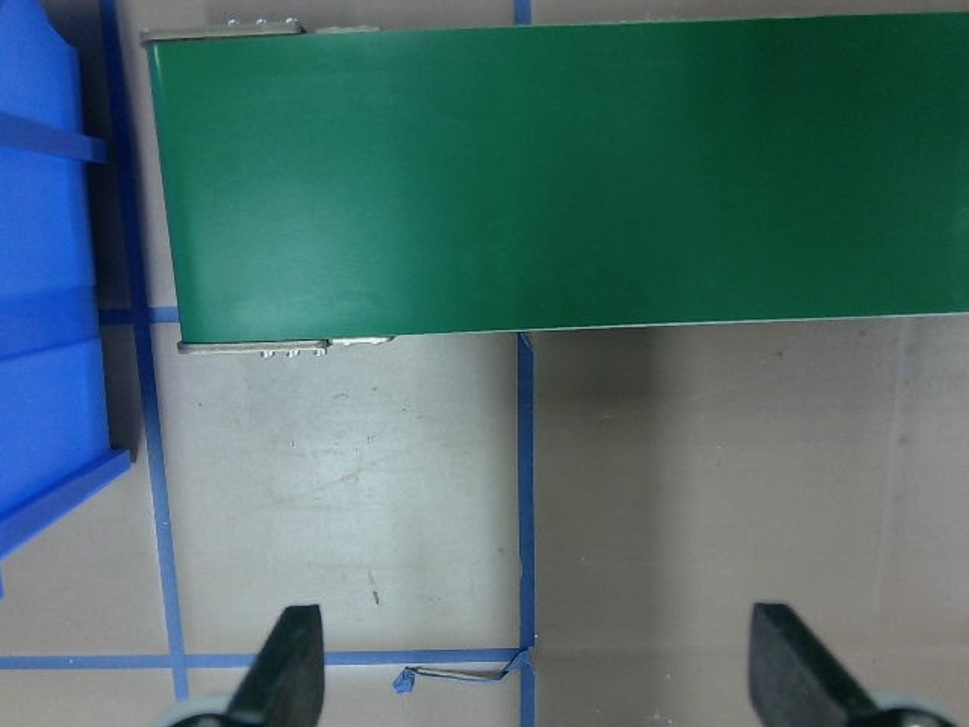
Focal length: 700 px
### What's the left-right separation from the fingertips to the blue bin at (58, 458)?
Should be 254 mm to the left.

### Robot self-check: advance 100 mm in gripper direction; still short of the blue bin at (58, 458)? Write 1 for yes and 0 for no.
1

